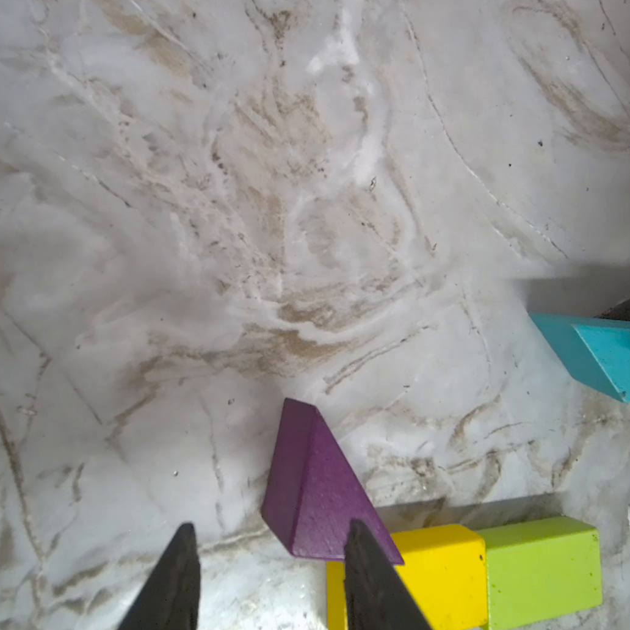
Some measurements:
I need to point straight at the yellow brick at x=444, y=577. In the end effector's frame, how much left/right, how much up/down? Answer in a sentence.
Go 6.3 centimetres right and 6.2 centimetres down.
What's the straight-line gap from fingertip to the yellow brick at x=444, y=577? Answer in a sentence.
Distance is 9.3 centimetres.
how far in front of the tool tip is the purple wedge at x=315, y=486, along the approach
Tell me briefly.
2.6 centimetres from the fingertips.
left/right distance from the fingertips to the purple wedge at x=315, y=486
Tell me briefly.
1.3 centimetres right.
